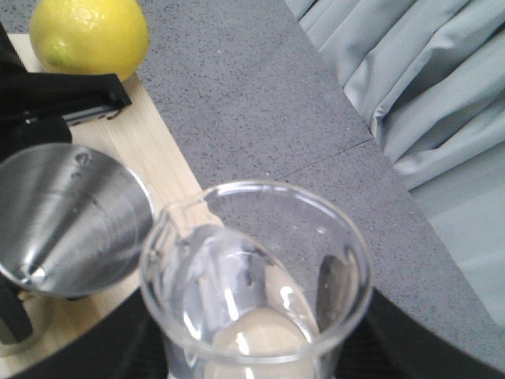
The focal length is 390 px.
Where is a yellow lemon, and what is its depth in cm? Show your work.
Pixel: (91, 37)
Edge pixels: (31, 40), (148, 40)
Apparent span = 148 - 31 = 117 px
Physical span: about 6.8 cm
Distance from the camera = focal length * physical span / apparent span = 390 * 6.8 / 117 = 22.7 cm
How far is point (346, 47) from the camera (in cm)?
52.3
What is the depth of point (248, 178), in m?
0.350
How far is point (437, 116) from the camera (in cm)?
45.9
